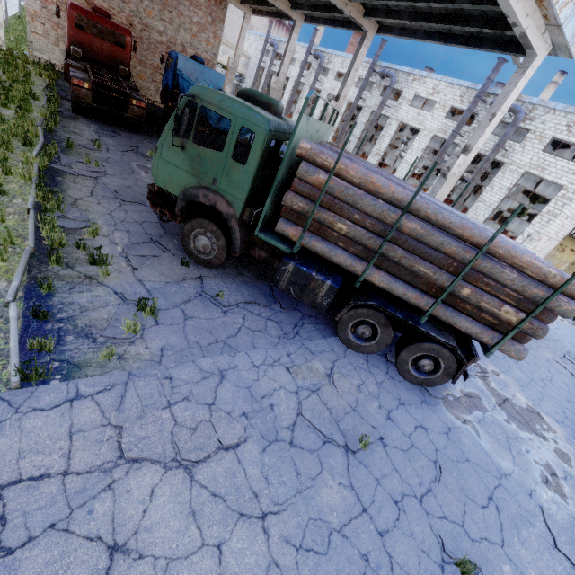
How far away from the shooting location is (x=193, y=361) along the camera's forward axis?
4.94 meters

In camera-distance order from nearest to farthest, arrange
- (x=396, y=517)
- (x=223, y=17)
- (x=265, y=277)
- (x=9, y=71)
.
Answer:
(x=396, y=517)
(x=265, y=277)
(x=9, y=71)
(x=223, y=17)

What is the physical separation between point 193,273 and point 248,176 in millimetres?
2576

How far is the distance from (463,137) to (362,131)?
483 inches

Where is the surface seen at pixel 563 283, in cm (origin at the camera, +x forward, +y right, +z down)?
(480, 461, -7)

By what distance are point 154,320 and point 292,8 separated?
59.5 feet

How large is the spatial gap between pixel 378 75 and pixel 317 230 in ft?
115

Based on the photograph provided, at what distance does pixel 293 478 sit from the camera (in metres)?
4.06

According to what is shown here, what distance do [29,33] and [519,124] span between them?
3291cm

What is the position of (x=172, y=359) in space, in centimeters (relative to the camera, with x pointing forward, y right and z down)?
(481, -192, 121)

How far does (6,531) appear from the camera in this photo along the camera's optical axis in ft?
8.76

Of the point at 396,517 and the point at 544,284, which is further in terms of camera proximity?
the point at 544,284

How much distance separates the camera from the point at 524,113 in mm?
21578

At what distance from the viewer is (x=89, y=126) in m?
12.1

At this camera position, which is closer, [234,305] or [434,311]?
[434,311]

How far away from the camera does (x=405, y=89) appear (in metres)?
30.0

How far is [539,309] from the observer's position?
5035 millimetres

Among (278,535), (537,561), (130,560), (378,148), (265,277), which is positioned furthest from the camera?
(378,148)

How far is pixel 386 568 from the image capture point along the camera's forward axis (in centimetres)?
364

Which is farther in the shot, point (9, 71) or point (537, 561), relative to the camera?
point (9, 71)

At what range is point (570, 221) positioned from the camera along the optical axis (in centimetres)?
2309

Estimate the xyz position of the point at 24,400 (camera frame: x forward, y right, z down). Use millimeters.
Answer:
(3537, -3233, 1387)

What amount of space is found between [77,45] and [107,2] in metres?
4.77
